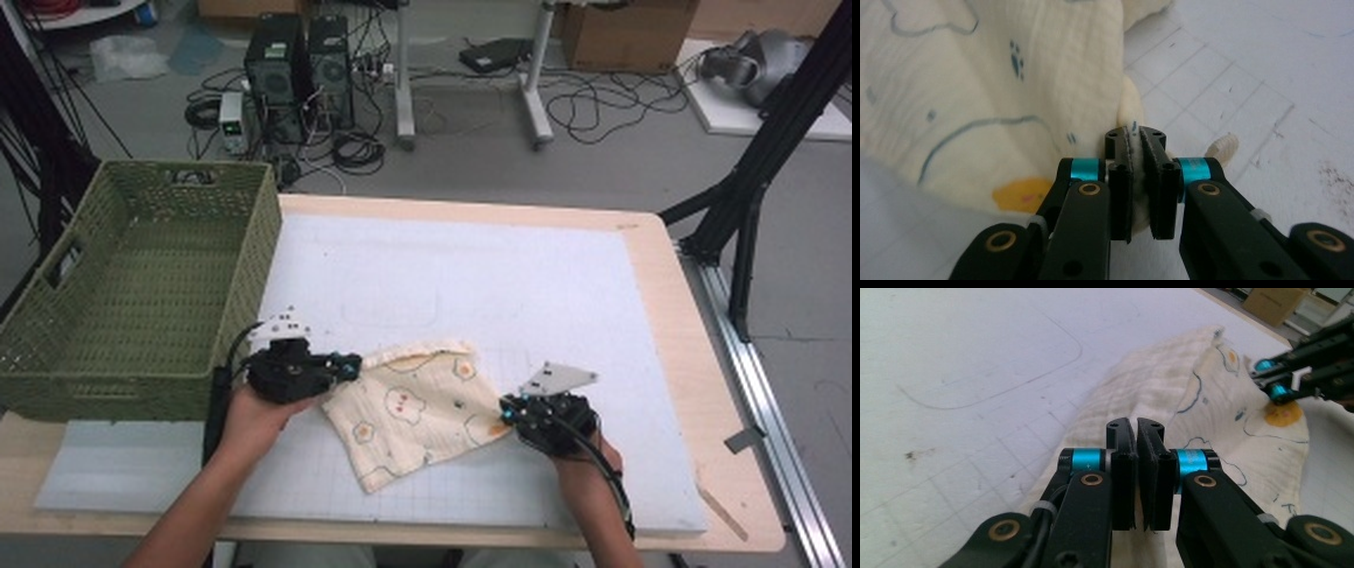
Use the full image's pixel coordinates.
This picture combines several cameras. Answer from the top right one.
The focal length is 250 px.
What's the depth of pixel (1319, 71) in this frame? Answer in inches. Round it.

Maybe 6 in.

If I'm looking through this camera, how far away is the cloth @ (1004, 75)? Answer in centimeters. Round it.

About 11 cm from the camera.

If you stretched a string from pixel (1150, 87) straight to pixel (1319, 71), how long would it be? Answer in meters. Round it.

Approximately 0.11 m.

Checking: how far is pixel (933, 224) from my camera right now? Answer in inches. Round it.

Roughly 4 in from the viewpoint.

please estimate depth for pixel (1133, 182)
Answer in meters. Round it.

Roughly 0.08 m from the viewpoint.

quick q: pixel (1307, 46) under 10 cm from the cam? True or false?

false

